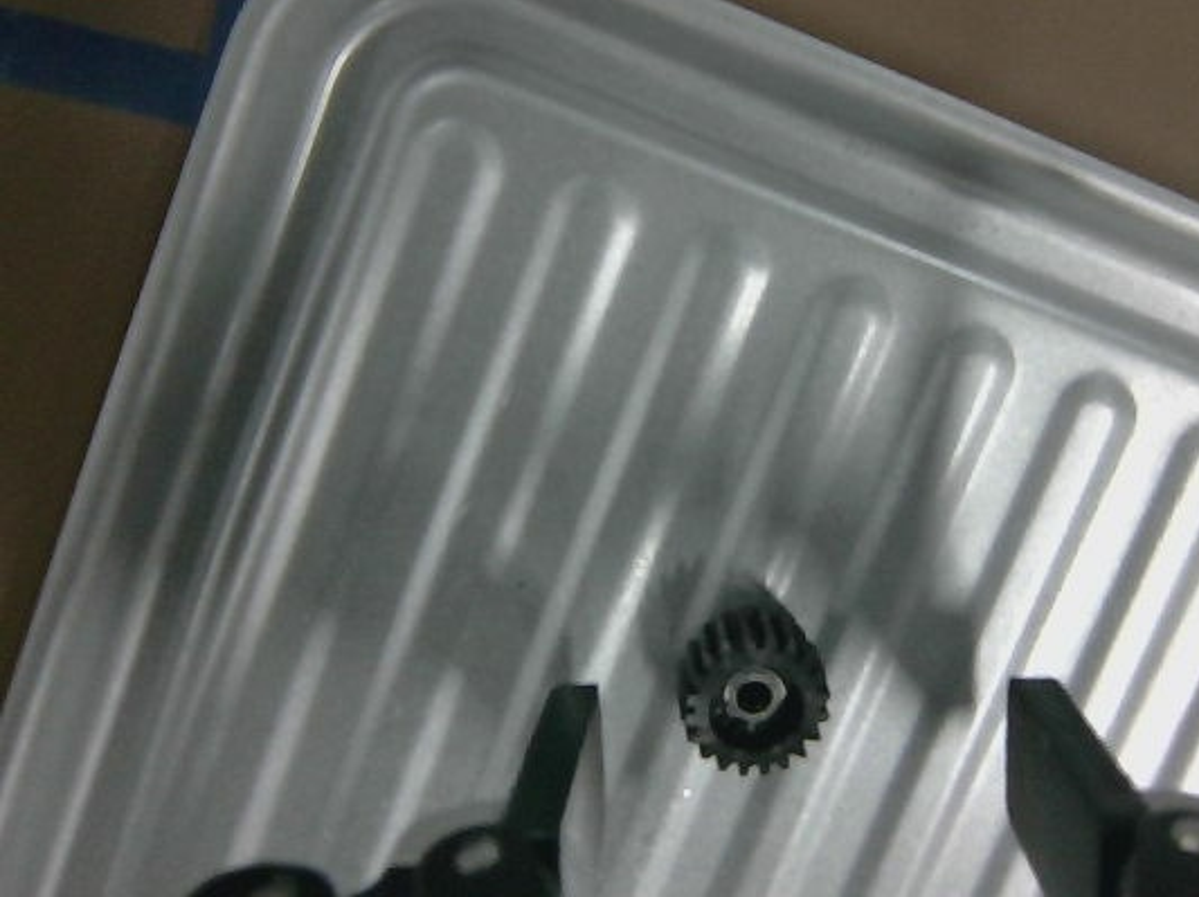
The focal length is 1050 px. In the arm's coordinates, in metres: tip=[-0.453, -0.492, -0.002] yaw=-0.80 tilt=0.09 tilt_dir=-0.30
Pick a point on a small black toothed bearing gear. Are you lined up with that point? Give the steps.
Small black toothed bearing gear: pixel (752, 673)
Going straight down, the gripper lands at: (801, 733)
Gap right in the picture ≈ -0.007 m
Gap up in the picture ≈ 0.013 m
Picture right, in the arm's axes = (cos(yaw), sin(yaw)) = (cos(-0.80), sin(-0.80)) = (0.697, -0.717)
Picture up, in the arm's axes = (-sin(yaw), cos(yaw)) = (0.717, 0.697)
Move = gap right * picture right + gap up * picture up = -0.007 * (0.697, -0.717) + 0.013 * (0.717, 0.697) = (0.004, 0.014) m
New position = tip + move = (-0.453, -0.492) + (0.004, 0.014) = (-0.449, -0.478) m
Length of the move = sqrt(0.004^2 + 0.014^2) = 0.015 m
Lined up (within 0.02 m)? 0.015 < 0.02, so yes
